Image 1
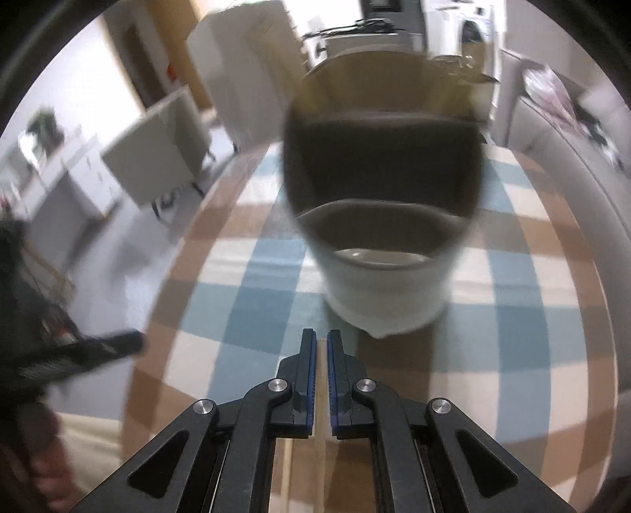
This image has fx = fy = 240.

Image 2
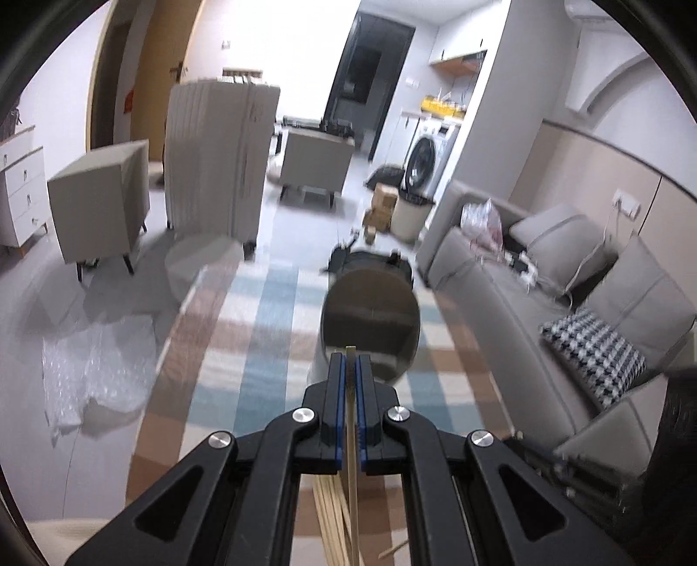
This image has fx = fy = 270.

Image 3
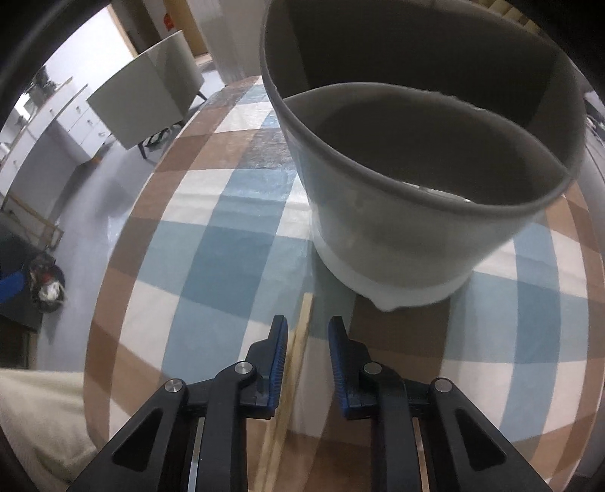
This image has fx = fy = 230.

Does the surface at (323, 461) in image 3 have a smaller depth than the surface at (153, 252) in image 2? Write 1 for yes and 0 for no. 1
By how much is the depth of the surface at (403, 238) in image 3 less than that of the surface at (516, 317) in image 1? 4.2 inches.
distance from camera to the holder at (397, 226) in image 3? About 2.3 inches.
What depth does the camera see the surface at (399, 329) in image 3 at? About 5.1 inches.
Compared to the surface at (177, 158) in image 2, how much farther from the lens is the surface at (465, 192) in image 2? About 8.4 inches.
